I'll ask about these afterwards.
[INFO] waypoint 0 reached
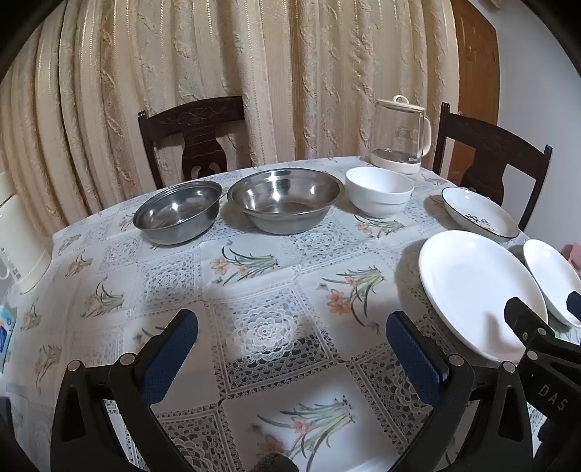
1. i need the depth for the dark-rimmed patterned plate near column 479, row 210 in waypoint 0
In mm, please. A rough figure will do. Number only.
332
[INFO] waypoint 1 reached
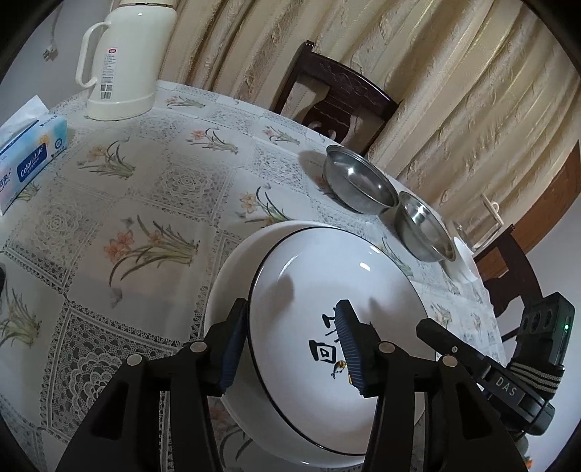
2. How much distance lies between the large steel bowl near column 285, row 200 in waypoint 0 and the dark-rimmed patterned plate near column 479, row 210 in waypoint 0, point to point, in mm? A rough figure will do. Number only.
393
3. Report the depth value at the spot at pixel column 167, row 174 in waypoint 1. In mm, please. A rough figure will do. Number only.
204
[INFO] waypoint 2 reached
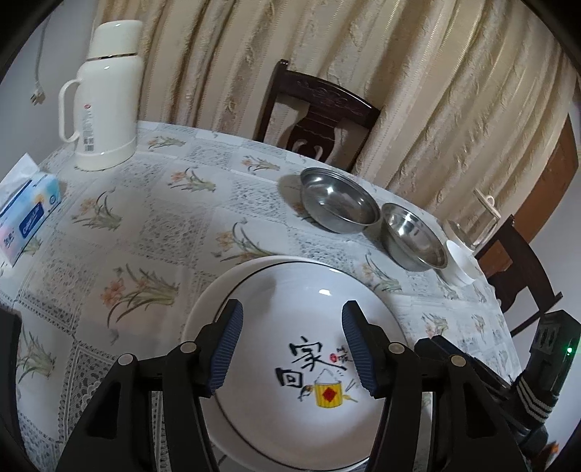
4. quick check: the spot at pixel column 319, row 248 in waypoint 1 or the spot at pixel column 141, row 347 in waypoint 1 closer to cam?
spot at pixel column 141, row 347 in waypoint 1
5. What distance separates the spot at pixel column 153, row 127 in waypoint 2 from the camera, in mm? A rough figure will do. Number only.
370
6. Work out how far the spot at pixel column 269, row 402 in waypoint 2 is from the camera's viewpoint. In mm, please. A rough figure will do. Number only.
135
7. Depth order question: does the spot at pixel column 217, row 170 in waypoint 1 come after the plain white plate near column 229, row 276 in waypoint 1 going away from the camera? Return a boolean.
True
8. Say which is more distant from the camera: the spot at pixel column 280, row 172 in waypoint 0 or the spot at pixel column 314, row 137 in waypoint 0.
spot at pixel column 314, row 137 in waypoint 0
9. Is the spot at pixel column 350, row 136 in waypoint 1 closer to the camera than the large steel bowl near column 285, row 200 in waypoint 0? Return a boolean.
False
